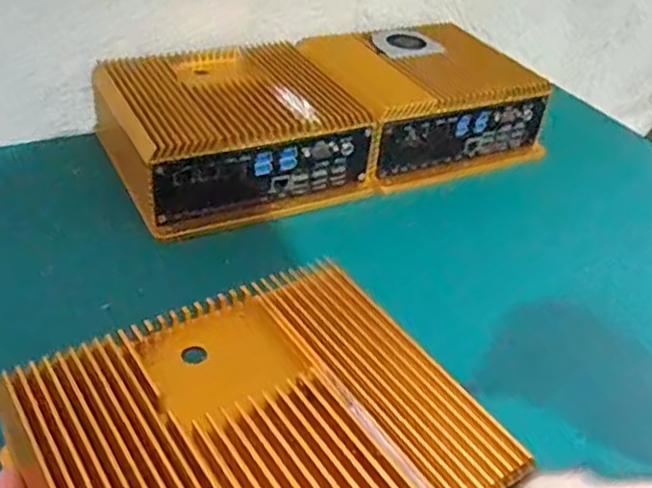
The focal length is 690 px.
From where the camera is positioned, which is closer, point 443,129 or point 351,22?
point 443,129

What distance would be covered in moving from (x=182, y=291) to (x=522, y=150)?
0.345 meters

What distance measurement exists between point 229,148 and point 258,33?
8.21 inches

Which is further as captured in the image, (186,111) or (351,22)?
(351,22)

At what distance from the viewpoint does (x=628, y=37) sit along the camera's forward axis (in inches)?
34.76

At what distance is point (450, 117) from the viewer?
1.894ft

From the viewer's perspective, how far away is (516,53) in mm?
791

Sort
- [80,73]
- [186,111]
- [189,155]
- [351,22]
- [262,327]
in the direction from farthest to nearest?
[351,22], [80,73], [186,111], [189,155], [262,327]

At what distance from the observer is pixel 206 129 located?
19.53 inches

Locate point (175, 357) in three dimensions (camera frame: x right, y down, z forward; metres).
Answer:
(-0.073, 0.056, 0.337)

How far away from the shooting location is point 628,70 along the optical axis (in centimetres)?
92.2

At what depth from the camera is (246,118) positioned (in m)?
0.515

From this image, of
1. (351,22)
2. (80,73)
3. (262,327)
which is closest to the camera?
(262,327)

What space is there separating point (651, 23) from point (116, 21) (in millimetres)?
682

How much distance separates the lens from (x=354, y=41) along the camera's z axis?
0.640 m

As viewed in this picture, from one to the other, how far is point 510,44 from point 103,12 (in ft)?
1.463

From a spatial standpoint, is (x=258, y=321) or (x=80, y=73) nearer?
(x=258, y=321)

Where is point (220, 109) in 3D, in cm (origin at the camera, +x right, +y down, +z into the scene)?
(-8.0, -10.2, 52.4)

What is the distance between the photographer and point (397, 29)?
668 millimetres

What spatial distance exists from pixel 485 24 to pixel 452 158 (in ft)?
0.747

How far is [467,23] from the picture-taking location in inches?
29.13

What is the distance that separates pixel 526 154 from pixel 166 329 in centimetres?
42.1

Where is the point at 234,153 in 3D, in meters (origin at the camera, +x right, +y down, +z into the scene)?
(-0.065, -0.064, 0.489)
